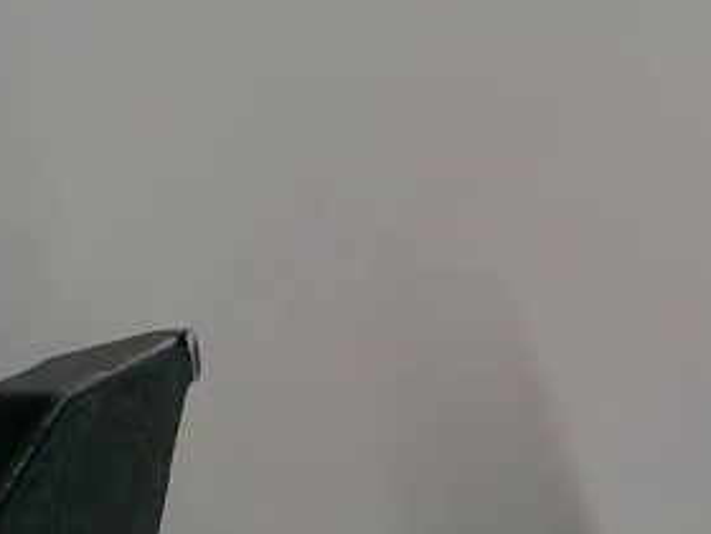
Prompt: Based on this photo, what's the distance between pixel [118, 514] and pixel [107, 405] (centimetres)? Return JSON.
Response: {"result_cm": 0.9}

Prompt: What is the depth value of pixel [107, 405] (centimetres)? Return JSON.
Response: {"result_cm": 8.1}

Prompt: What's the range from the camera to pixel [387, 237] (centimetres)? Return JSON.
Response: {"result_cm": 17.2}

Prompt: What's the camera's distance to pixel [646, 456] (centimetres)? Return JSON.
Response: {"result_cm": 14.9}

